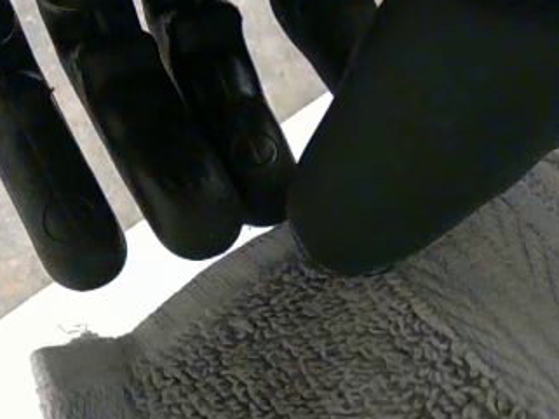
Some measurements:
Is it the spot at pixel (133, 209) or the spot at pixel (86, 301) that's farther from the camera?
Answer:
The spot at pixel (133, 209).
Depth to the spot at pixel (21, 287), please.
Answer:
61.3cm.
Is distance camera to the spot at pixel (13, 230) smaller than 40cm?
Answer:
No.
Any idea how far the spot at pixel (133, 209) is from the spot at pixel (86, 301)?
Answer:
12.6cm.
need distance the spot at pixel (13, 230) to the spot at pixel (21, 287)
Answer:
5.4cm.
